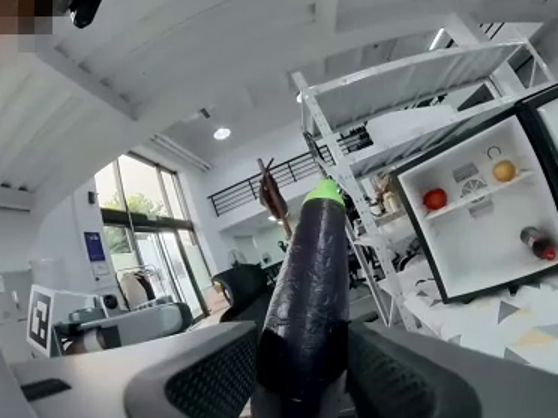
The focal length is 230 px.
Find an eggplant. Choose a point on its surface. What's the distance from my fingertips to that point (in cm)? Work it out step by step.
Where the fingertips would meet: at (288, 316), depth: about 10.7 cm
Eggplant: at (306, 313), depth: about 10.2 cm
Ahead = object depth - fingertip depth = 10.2 - 10.7 = -0.5 cm
Right of the fingertips: about 0.9 cm
Down from the fingertips: about -0.3 cm
Total distance = sqrt(ahead^2 + right^2 + down^2) = sqrt((-0.5)^2 + 0.9^2 + (-0.3)^2) = 1.1 cm
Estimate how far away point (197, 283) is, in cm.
500.8
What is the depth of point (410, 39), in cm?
395.2
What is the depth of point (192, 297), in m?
4.734
